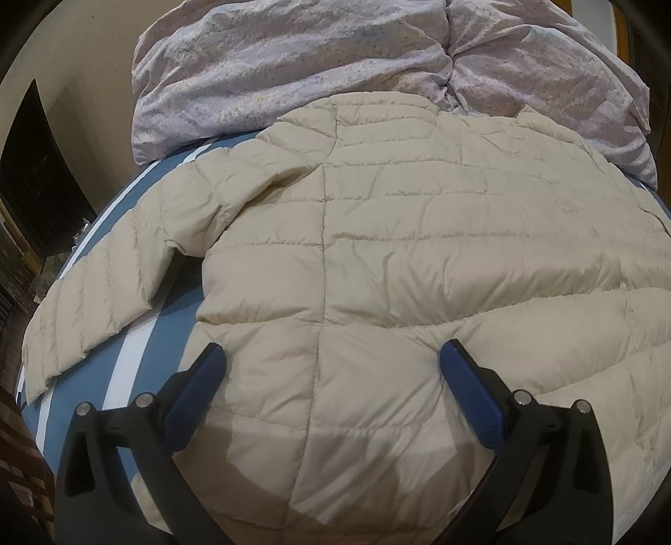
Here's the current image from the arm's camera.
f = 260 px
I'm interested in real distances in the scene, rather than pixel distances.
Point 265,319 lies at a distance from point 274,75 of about 0.390 meters.
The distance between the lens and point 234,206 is 0.159 meters.
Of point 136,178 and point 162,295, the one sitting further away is point 136,178.
